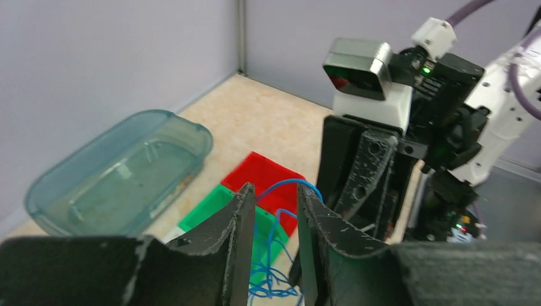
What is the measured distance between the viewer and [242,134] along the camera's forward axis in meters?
0.809

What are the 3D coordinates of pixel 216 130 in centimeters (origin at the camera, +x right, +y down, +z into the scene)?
(-17.2, -6.7, 81.5)

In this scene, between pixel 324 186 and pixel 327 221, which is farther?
pixel 324 186

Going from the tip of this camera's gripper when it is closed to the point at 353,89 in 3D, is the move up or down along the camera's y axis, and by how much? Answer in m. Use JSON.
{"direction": "up", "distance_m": 0.066}

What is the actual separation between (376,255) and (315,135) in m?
0.795

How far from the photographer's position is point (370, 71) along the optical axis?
0.559 ft

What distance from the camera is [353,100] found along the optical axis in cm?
21.1

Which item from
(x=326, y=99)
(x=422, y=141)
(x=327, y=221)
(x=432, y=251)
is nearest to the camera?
(x=432, y=251)

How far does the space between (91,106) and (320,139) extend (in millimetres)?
592

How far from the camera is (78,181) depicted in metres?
0.629

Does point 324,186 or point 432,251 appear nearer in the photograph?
point 432,251

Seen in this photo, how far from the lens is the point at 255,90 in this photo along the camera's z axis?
3.186 feet

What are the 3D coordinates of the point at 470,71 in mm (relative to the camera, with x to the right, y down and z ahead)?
(157, -65, 219)

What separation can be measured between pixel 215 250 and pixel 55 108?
2.230 feet

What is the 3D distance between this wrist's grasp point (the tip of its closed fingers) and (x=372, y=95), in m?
0.104

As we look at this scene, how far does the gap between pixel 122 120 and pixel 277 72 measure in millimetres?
558

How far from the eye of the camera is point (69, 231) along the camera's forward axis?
50.9cm

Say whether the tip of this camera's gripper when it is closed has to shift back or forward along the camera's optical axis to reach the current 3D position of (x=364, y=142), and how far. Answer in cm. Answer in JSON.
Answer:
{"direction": "forward", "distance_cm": 4.4}

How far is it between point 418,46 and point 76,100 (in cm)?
67.5

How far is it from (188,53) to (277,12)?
0.318 metres

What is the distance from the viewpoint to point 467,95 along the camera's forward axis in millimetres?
234

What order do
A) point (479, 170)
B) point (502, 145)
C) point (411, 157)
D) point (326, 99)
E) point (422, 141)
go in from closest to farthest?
point (411, 157)
point (422, 141)
point (502, 145)
point (479, 170)
point (326, 99)

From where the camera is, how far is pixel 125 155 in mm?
715

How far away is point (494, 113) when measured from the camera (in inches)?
11.99

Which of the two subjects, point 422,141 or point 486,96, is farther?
point 486,96

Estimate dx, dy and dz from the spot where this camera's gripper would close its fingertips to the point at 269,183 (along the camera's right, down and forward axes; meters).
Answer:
(-0.013, 0.055, 0.517)

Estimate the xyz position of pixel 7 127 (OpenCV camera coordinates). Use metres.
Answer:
(-0.496, -0.048, 0.507)
